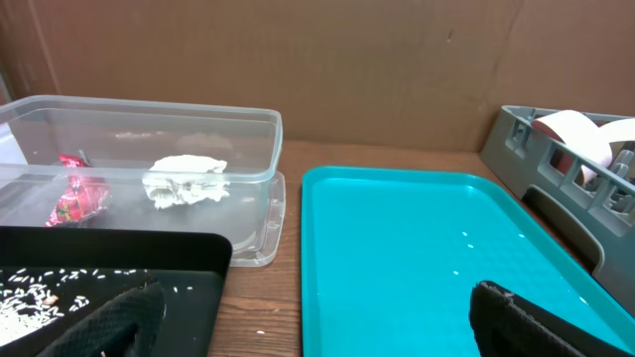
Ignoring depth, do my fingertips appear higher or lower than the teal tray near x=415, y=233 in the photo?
lower
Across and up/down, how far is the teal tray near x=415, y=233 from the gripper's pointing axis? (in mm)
right: 118; down: 160
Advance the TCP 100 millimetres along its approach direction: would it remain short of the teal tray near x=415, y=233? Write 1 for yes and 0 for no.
1
